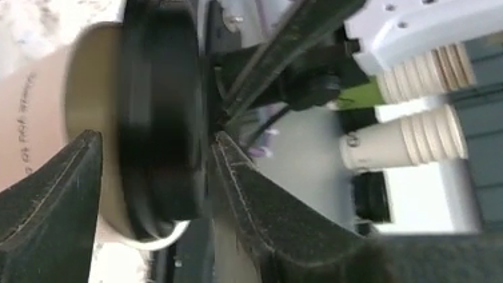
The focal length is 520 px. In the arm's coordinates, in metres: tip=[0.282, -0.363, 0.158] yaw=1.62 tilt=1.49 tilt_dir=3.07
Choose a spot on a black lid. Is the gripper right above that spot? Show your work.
Black lid: at (162, 95)
Going straight down, the gripper lands at: (118, 154)
Error right in the picture ≈ 0.005 m
Error up in the picture ≈ 0.019 m
Picture right, in the arm's axes = (cos(yaw), sin(yaw)) = (cos(1.62), sin(1.62)) = (-0.049, 0.999)
Picture up, in the arm's axes = (-sin(yaw), cos(yaw)) = (-0.999, -0.049)
Move = error right * picture right + error up * picture up = 0.005 * (-0.049, 0.999) + 0.019 * (-0.999, -0.049) = (-0.019, 0.004) m
New position = tip + move = (0.282, -0.363) + (-0.019, 0.004) = (0.263, -0.359) m
Length of the move = sqrt((-0.019)^2 + 0.004^2) = 0.019 m
Lined up (within 0.02 m)? 0.019 < 0.02, so yes
